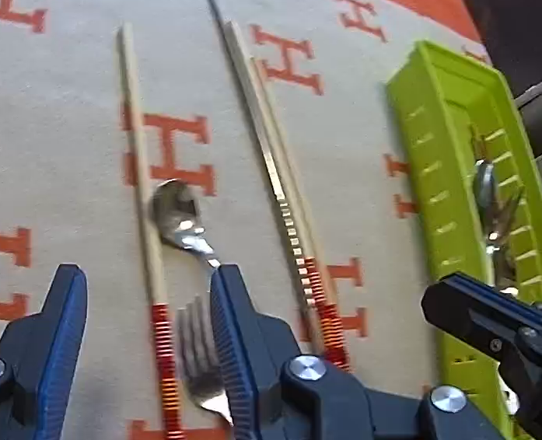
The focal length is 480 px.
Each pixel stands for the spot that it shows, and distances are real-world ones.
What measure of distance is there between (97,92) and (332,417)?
0.647 feet

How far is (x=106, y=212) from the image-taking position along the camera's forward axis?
203 millimetres

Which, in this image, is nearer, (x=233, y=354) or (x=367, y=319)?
(x=233, y=354)

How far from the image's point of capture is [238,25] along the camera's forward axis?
28.1 cm

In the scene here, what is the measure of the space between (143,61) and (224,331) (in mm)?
184

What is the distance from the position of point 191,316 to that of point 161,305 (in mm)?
16

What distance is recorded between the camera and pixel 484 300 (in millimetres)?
176

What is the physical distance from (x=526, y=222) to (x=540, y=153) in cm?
55.8

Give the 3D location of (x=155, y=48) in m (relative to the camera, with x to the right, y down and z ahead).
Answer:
(-0.062, -0.094, 0.245)

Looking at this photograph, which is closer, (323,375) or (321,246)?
(323,375)

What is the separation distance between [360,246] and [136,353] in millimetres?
142

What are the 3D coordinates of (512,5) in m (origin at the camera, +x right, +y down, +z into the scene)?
(0.488, -0.370, 0.765)

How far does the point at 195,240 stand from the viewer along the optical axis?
8.69 inches

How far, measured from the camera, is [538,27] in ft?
2.37

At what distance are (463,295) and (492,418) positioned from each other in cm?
11.5

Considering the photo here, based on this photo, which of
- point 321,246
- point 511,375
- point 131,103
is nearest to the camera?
point 511,375

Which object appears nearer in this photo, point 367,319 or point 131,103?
point 131,103

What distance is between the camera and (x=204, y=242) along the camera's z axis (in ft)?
0.74

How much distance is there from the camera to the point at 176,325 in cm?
20.5

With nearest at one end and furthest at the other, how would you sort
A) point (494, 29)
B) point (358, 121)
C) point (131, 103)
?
point (131, 103) → point (358, 121) → point (494, 29)

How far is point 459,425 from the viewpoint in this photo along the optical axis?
2.93 inches

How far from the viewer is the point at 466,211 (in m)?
0.27

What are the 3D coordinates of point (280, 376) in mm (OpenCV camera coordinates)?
(3, 29, 86)
